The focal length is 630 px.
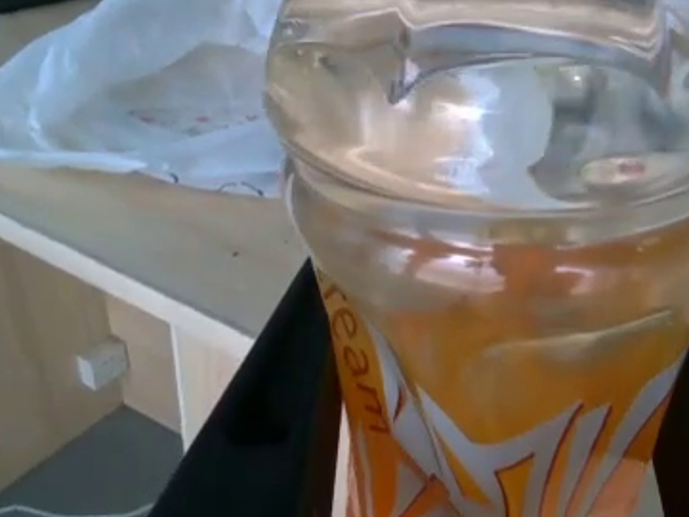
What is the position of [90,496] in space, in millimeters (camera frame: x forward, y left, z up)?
(1363, 512, -491)

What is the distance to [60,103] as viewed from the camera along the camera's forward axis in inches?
20.09

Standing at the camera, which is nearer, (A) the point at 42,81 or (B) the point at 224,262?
(B) the point at 224,262

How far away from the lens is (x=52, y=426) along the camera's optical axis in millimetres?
1387

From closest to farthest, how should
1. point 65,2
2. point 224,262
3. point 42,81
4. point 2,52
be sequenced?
point 224,262 < point 42,81 < point 2,52 < point 65,2

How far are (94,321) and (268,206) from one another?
3.331 ft

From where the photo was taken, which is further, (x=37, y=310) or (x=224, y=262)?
(x=37, y=310)

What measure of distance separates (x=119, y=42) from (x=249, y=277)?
300 mm

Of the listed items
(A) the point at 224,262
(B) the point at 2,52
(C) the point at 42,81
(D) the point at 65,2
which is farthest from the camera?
(D) the point at 65,2

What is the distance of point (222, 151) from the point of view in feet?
1.481

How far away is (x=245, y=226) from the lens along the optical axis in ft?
1.438

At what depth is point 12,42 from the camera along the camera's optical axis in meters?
0.718

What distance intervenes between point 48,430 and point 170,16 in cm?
105.7

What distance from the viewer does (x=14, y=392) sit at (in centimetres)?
128.6

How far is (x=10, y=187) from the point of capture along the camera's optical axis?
46.3 centimetres

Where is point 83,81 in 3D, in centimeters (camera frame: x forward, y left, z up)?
(54.0, 20.4, 14.0)

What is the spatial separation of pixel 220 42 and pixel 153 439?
105.5cm

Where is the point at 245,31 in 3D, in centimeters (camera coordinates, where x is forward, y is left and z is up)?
(66.3, 9.7, 22.8)

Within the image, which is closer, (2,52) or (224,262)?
(224,262)

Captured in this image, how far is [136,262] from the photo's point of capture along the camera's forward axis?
400mm

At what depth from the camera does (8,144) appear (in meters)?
0.465

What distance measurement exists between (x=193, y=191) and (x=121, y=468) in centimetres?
112.8

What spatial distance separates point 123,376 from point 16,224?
113.6 centimetres
